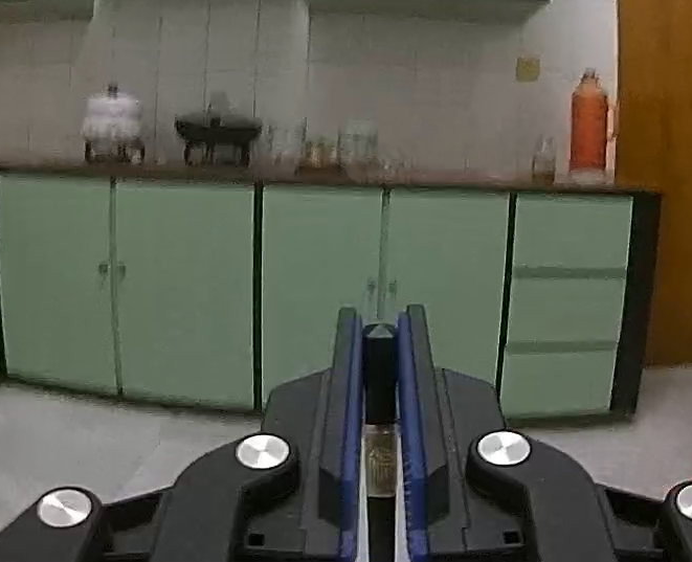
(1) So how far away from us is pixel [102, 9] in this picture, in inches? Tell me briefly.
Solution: Pixel [102, 9] sits 88.8 in from the camera.
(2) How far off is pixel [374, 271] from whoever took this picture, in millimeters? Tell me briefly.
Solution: Seen from the camera, pixel [374, 271] lies at a depth of 1865 mm.
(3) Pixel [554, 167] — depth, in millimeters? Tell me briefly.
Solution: The range from the camera to pixel [554, 167] is 1842 mm.
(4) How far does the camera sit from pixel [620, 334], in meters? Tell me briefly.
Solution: Pixel [620, 334] lies at roughly 1.858 m from the camera.
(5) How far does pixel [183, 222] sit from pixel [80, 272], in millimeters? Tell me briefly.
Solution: A string stretched from pixel [80, 272] to pixel [183, 222] would measure 405 mm.
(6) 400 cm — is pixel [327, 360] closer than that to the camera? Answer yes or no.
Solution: yes
